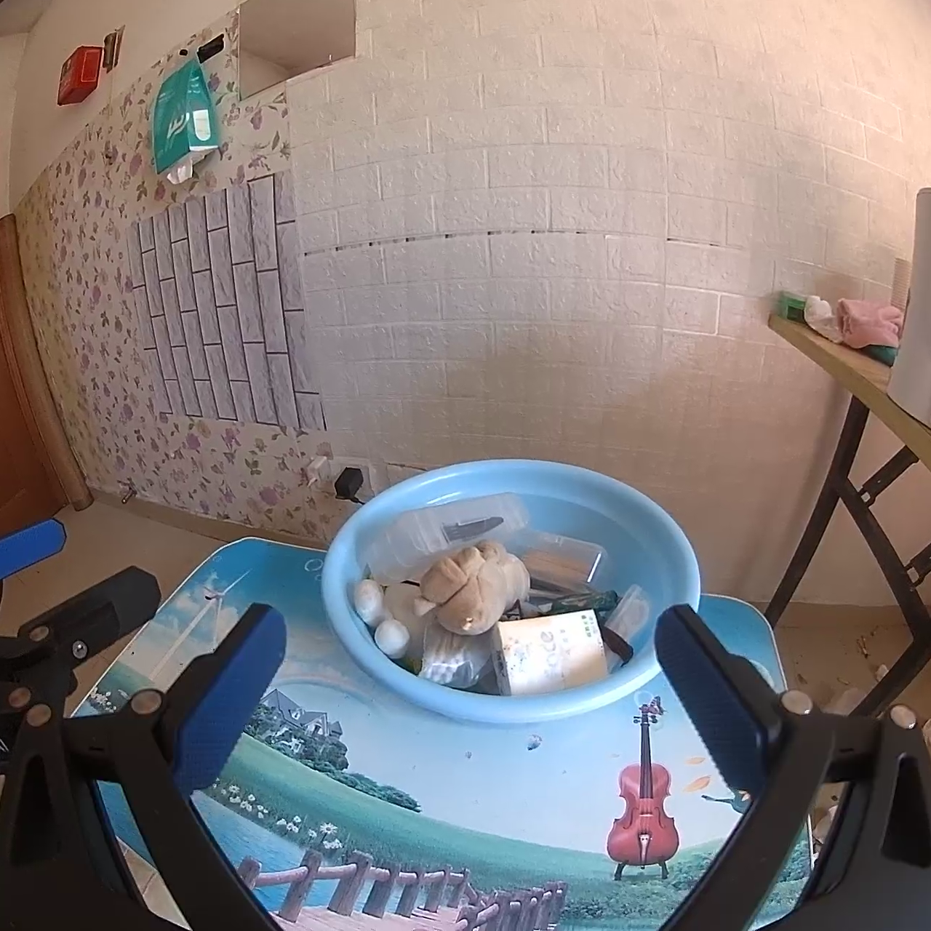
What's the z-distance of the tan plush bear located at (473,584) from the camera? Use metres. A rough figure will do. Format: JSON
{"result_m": 0.23}
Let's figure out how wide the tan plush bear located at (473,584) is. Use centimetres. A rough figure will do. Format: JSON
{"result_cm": 4}
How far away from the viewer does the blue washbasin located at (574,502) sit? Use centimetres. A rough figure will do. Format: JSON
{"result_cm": 38}
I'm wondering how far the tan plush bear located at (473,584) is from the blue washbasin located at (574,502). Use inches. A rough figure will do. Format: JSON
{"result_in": 7}
